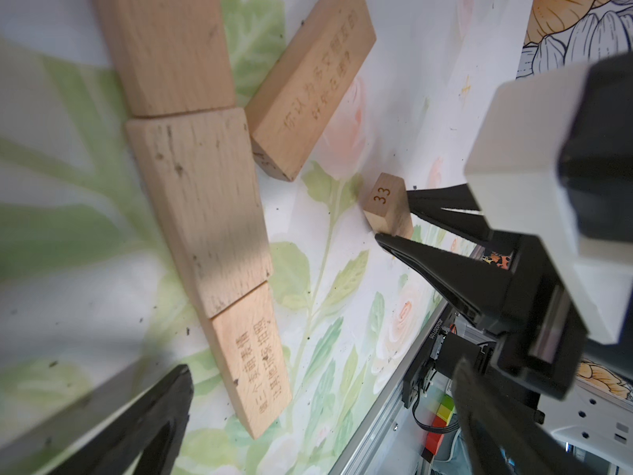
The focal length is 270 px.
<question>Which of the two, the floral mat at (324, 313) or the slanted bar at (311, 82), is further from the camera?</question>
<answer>The floral mat</answer>
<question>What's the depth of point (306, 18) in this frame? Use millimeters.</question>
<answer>104 mm</answer>
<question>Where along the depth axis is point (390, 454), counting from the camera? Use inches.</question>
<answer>16.3 in</answer>
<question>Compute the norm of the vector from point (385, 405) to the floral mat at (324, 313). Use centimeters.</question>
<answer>23.6 cm</answer>
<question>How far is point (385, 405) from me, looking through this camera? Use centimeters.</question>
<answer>33.5 cm</answer>
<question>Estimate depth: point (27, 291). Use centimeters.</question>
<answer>6.8 cm</answer>
